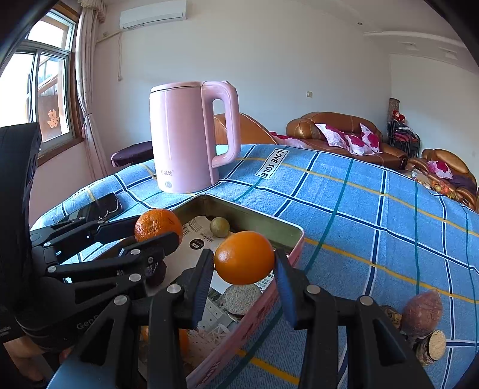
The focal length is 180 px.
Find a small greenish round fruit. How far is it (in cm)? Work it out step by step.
Pixel: (219, 227)
Endpoints: (209, 227), (230, 227)
Apparent span = 230 - 209 = 21 px
True span ≈ 2.6 cm
Depth = focal length · true span / apparent span = 180 · 2.6 / 21 = 22.3 cm
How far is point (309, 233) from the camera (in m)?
0.236
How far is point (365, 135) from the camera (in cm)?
222.4
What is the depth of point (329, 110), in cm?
239.3
